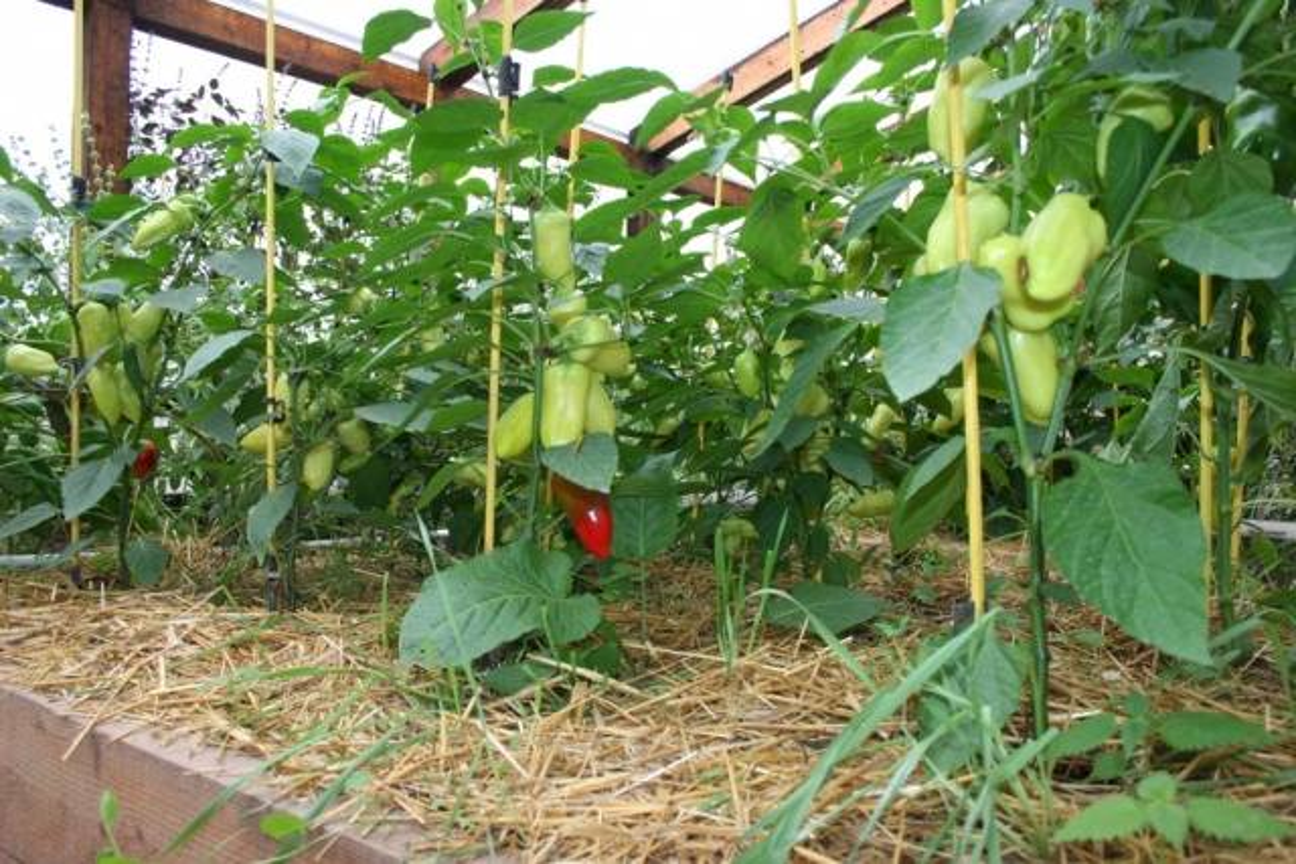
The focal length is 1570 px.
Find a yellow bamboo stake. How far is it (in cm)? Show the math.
Position in the image: (1205, 401)
Edge pixels: (1205, 118), (1209, 608)
Apparent span = √((1209 − 1205)² + (608 − 118)²) = 490 px
True span ≈ 44.5 cm
Distance from the camera = focal length × true span / apparent span = 1570 × 44.5 / 490 = 142.6 cm
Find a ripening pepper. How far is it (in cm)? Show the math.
Position in the image: (1062, 247)
Edge pixels: (1041, 302), (1082, 195)
Apparent span = √((1082 − 1041)² + (302 − 195)²) = 115 px
True span ≈ 8.1 cm
Distance from the camera = focal length × true span / apparent span = 1570 × 8.1 / 115 = 110.6 cm
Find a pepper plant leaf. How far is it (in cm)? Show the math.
Position in the image: (1132, 551)
Edge pixels: (1076, 456), (1205, 662)
Apparent span = √((1205 − 1076)² + (662 − 456)²) = 243 px
True span ≈ 16.8 cm
Distance from the camera = focal length × true span / apparent span = 1570 × 16.8 / 243 = 108.5 cm
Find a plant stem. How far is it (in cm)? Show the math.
Position in the image: (1224, 510)
Edge pixels: (1224, 399), (1226, 630)
Apparent span = √((1226 − 1224)² + (630 − 399)²) = 231 px
True span ≈ 20.2 cm
Distance from the camera = focal length × true span / apparent span = 1570 × 20.2 / 231 = 137.3 cm
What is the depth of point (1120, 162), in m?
1.146
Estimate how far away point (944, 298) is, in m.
1.095
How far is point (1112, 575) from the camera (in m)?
1.077
